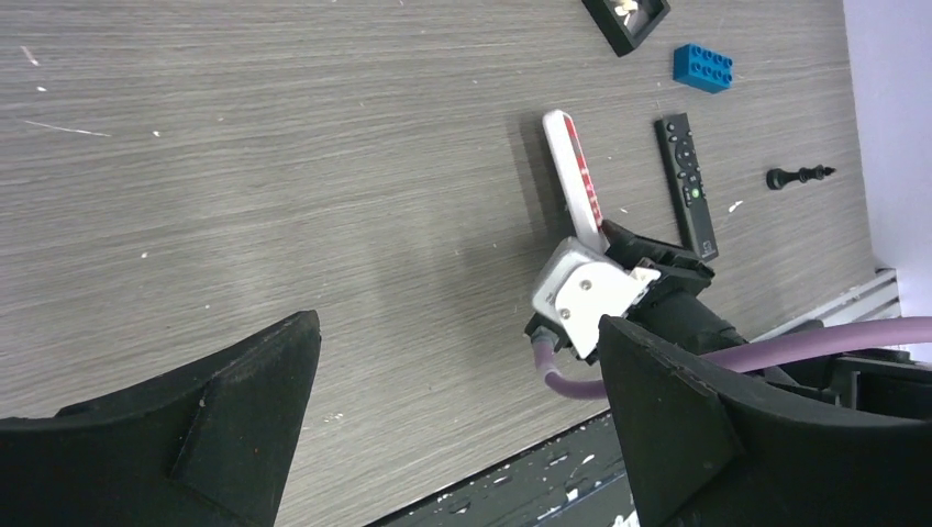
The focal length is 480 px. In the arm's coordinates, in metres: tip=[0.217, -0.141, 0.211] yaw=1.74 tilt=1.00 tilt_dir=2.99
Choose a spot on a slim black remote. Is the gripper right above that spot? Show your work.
Slim black remote: at (674, 132)
Where the gripper would land: (331, 306)
Error right in the picture ≈ 0.320 m
Error up in the picture ≈ 0.167 m
Picture right, in the arm's axes = (cos(yaw), sin(yaw)) = (cos(1.74), sin(1.74)) = (-0.168, 0.986)
Picture up, in the arm's axes = (-sin(yaw), cos(yaw)) = (-0.986, -0.168)
Move = error right × picture right + error up × picture up = 0.320 × (-0.168, 0.986) + 0.167 × (-0.986, -0.168) = (-0.218, 0.287) m
Goal = tip + move = (0.217, -0.141) + (-0.218, 0.287) = (-0.001, 0.146) m
Length of the move = √((-0.218)² + 0.287²) = 0.360 m
Lined up (within 0.02 m)? 0.360 ≥ 0.02, so no
